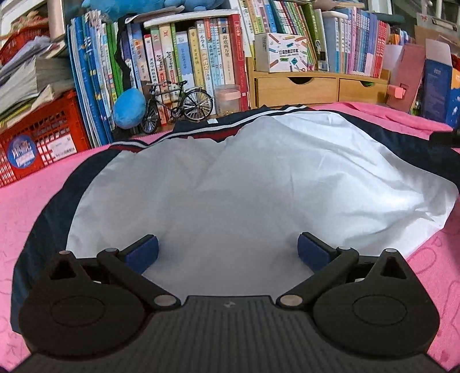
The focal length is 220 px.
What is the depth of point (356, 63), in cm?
47.9
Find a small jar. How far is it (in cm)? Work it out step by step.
Pixel: (227, 99)
Edges: (215, 101), (240, 98)
Size in pixels = √((240 − 215)² + (101 − 98)²) = 25 px
True size ≈ 5.2 cm
Distance = focal length × true size ÷ size in pixels = 220 × 5.2 ÷ 25 = 45.8 cm
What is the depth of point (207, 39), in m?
0.375
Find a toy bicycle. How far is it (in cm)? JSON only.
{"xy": [180, 105], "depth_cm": 40.8}
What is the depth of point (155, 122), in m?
0.403
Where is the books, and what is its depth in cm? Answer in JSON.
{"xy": [195, 54], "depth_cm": 39.6}
